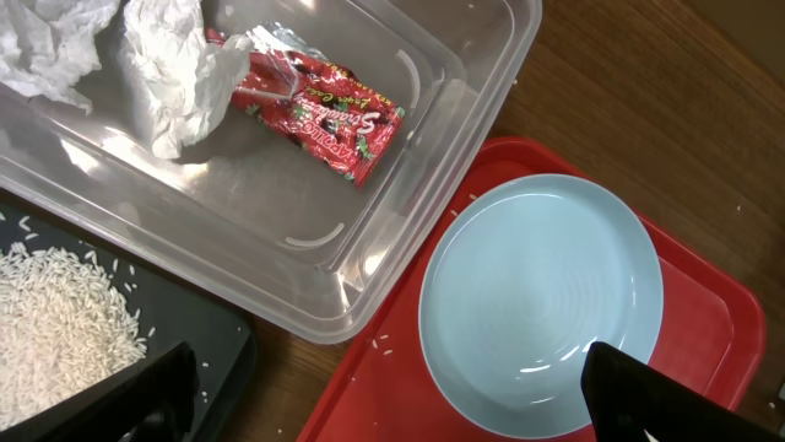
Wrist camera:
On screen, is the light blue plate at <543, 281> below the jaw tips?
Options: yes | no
no
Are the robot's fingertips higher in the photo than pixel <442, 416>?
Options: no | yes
yes
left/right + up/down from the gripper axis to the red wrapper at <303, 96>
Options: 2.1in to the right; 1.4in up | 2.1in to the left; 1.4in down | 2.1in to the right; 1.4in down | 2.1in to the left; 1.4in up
2.1in to the left; 1.4in up
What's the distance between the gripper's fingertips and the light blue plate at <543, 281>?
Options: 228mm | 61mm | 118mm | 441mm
228mm
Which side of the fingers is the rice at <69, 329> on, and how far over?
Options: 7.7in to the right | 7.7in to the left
7.7in to the left
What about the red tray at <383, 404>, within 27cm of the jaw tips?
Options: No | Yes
Yes
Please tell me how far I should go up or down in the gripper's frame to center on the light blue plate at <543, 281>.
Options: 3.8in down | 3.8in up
3.8in down
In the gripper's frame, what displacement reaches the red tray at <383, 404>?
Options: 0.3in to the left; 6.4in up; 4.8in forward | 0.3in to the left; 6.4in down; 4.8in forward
0.3in to the left; 6.4in down; 4.8in forward
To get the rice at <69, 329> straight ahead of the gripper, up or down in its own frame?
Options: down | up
down
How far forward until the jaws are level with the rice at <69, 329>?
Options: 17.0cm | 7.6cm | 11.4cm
11.4cm
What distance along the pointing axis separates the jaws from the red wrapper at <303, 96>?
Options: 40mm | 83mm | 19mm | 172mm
172mm
